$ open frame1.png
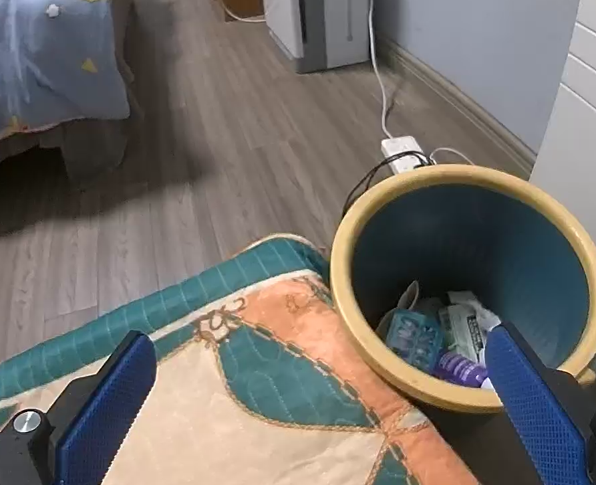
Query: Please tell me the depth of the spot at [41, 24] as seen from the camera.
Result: About 58.7 cm
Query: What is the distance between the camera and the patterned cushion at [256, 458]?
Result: About 26.9 cm
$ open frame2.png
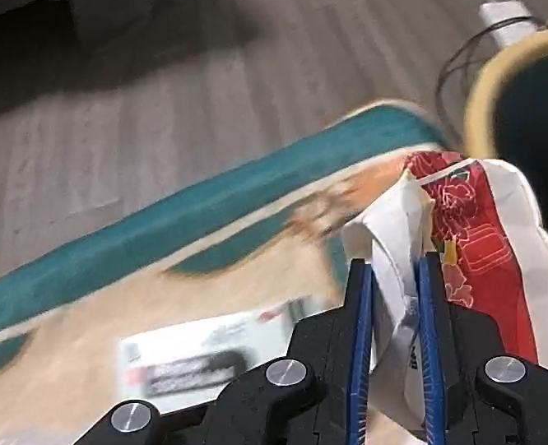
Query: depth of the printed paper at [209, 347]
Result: About 27.6 cm
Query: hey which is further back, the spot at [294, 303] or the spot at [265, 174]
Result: The spot at [265, 174]
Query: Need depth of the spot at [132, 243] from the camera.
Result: About 32.8 cm
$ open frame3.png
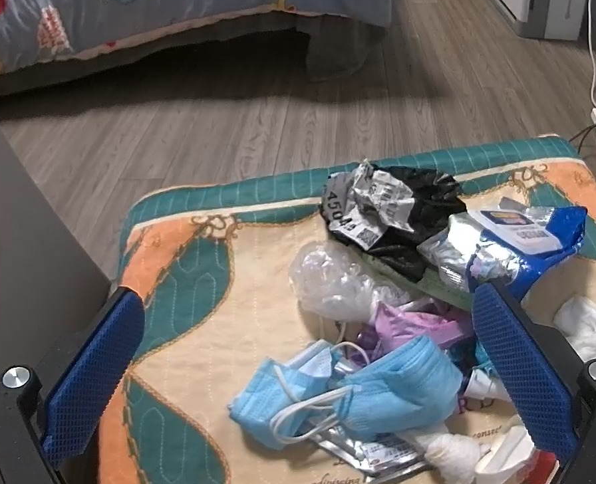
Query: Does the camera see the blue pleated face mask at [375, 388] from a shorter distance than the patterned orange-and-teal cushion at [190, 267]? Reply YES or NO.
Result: YES
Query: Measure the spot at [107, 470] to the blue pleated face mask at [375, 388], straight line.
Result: About 22.3 cm
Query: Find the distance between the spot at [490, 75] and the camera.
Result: About 90.8 cm
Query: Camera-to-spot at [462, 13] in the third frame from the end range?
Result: About 75.2 cm
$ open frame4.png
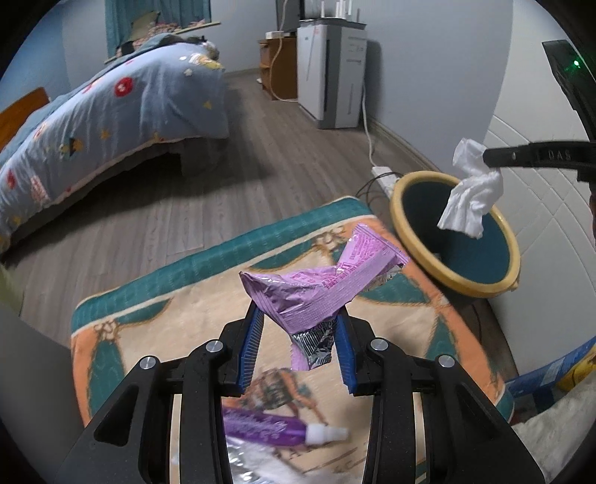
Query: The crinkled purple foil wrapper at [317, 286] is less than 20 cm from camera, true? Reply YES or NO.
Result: YES
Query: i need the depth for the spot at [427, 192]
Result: About 38.3 cm
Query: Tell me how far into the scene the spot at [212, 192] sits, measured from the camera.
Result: About 74.4 cm
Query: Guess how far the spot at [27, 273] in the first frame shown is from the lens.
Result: About 71.2 cm
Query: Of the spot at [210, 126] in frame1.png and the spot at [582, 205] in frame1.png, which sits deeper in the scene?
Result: The spot at [210, 126] in frame1.png
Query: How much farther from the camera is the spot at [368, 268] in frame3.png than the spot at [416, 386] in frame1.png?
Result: 4.9 cm
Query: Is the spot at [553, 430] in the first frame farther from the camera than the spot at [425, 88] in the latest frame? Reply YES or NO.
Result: NO
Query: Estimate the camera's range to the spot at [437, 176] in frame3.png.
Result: About 36.0 cm
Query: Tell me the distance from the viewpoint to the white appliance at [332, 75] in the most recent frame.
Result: About 83.9 cm
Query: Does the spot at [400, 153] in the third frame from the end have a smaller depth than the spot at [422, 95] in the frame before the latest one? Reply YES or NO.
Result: YES
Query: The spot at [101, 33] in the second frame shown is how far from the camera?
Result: About 85.8 cm
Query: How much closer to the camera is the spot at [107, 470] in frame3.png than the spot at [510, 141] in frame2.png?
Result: 10.2 cm
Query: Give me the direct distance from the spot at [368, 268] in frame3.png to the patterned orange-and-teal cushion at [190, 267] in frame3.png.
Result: About 17.2 cm
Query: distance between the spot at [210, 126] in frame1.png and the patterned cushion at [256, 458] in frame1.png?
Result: About 86.0 cm
